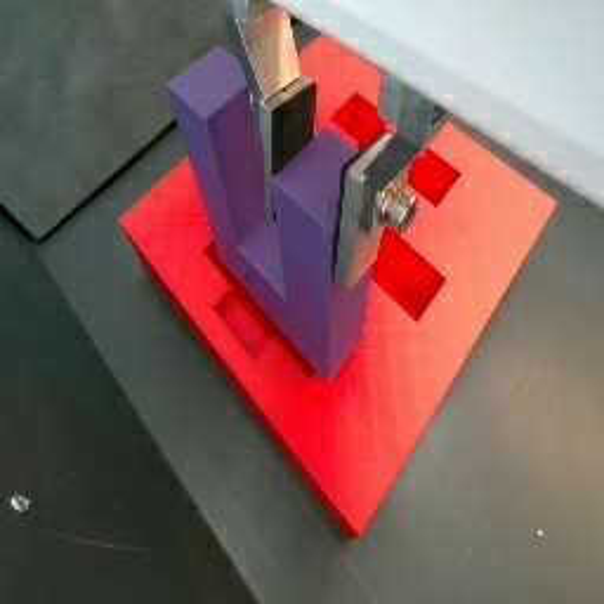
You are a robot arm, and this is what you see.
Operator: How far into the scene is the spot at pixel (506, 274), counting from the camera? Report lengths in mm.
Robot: about 246 mm
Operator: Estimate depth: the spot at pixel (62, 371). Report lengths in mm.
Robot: about 235 mm
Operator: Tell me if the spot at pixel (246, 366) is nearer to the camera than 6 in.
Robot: no
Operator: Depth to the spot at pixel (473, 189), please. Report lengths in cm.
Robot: about 27.2 cm
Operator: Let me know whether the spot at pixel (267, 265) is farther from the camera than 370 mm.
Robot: no
